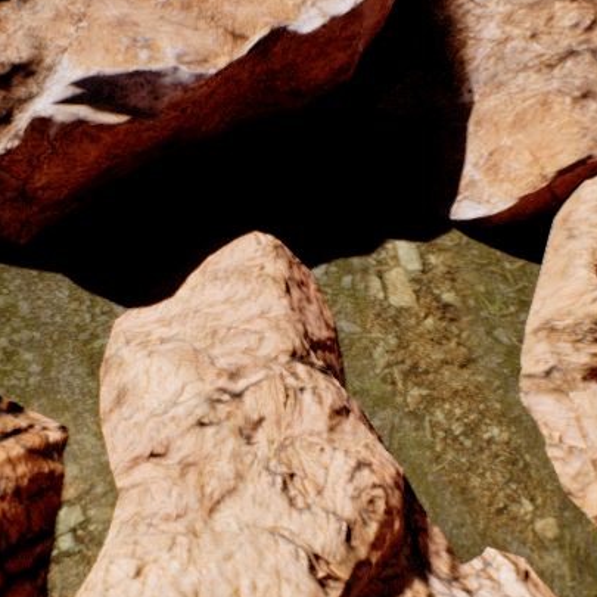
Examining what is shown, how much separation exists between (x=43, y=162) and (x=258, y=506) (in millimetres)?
14616

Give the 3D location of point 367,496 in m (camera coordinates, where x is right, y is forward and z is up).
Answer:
(1.94, 14.01, -5.84)

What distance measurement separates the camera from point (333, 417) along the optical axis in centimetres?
1568

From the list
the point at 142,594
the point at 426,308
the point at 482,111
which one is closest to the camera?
the point at 142,594

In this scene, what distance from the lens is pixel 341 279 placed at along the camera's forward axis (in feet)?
77.9

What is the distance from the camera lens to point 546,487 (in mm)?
20258

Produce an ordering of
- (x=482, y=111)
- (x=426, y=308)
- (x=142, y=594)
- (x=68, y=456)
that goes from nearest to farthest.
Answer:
(x=142, y=594)
(x=68, y=456)
(x=426, y=308)
(x=482, y=111)

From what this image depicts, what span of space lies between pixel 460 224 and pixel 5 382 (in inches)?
958

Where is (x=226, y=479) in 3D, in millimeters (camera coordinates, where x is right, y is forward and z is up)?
(-2243, 13886, -5531)

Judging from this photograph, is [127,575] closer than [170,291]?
Yes

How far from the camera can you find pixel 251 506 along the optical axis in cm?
1361

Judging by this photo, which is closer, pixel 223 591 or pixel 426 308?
pixel 223 591

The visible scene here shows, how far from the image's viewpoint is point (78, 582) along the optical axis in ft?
39.6

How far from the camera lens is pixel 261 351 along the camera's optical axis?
16789 mm

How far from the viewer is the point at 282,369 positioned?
650 inches

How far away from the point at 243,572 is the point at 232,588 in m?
0.51

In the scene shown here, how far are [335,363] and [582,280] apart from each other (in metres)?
12.4

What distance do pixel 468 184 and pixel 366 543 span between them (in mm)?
21733

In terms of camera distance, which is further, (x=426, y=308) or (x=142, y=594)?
(x=426, y=308)

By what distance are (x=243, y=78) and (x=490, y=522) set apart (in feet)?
70.7

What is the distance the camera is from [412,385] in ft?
69.8

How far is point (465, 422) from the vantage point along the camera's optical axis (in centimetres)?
2090

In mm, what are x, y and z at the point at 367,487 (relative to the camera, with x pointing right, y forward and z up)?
(1951, 14098, -5612)
